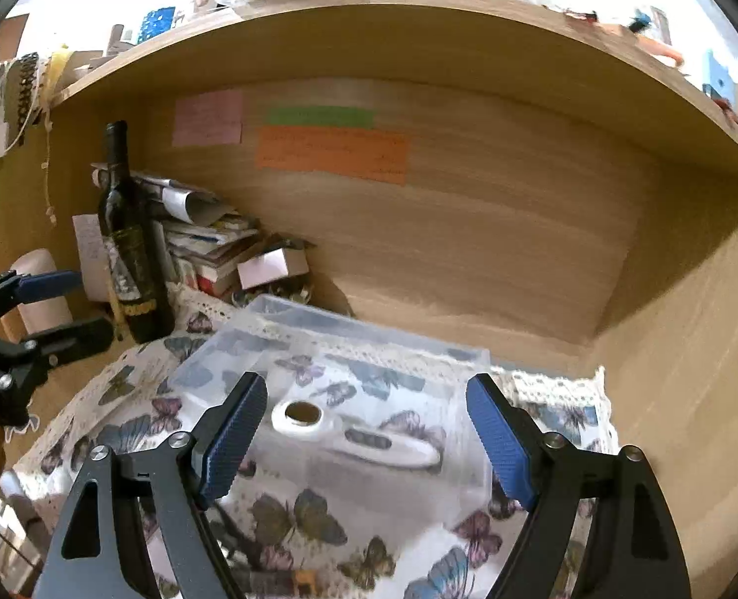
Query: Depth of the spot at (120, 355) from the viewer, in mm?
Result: 307 mm.
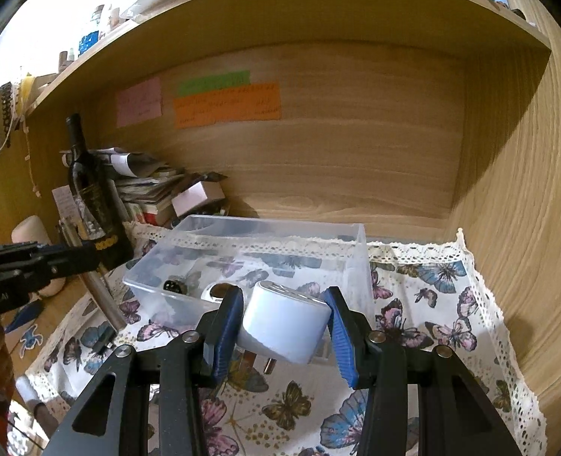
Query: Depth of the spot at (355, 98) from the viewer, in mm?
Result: 305 mm.
